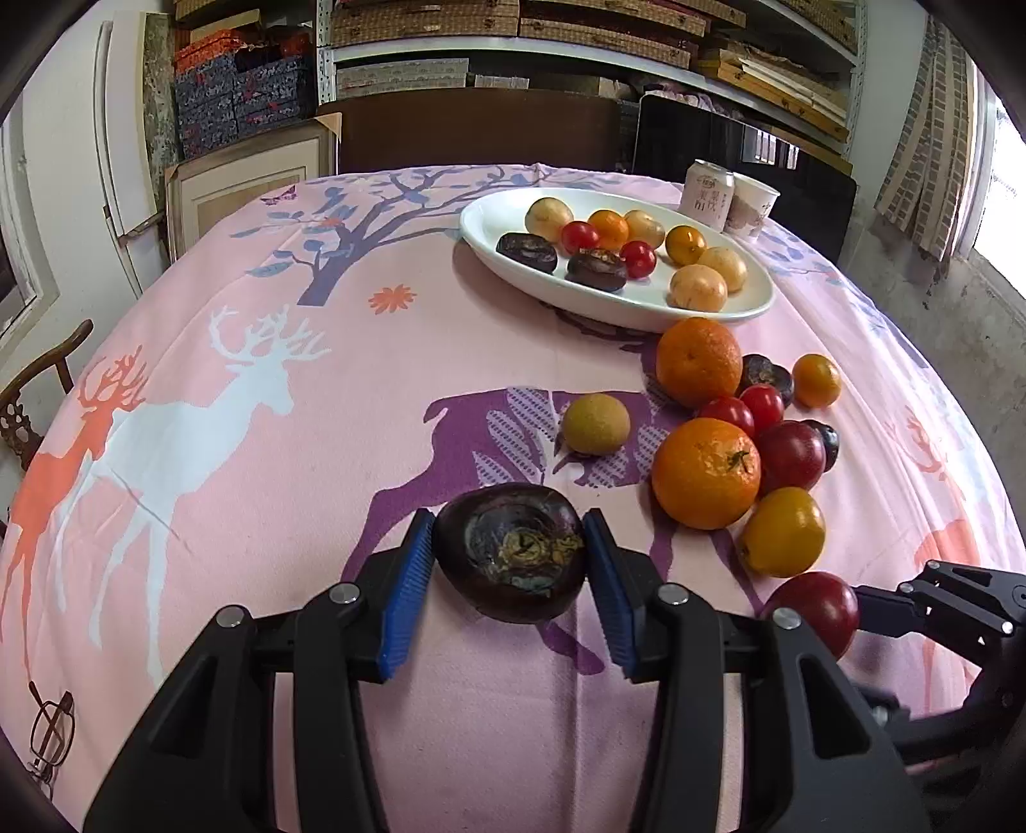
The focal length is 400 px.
A gripper closing on the yellow fruit at (596, 420) needs an opening of about 2.9 centimetres.
The distance of the yellow fruit at (596, 420) from the brown round fruit at (696, 288) is about 14.4 centimetres.
The dark purple fruit at (511, 542) is at a depth of 10.5 centimetres.
